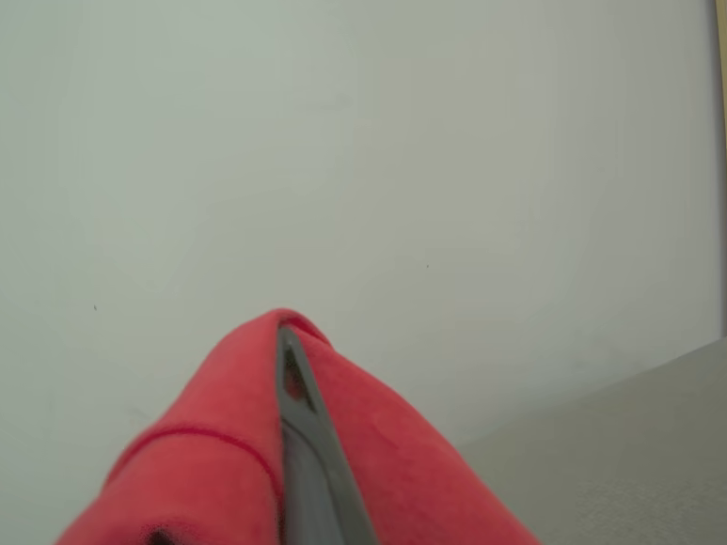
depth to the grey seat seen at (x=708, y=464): 17.7 inches
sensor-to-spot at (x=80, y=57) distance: 22.8 inches
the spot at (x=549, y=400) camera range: 37.7 inches
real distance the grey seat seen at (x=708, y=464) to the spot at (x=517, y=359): 18.7 inches
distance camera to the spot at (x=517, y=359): 36.4 inches
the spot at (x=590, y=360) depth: 39.7 inches
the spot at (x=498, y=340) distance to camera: 35.6 inches
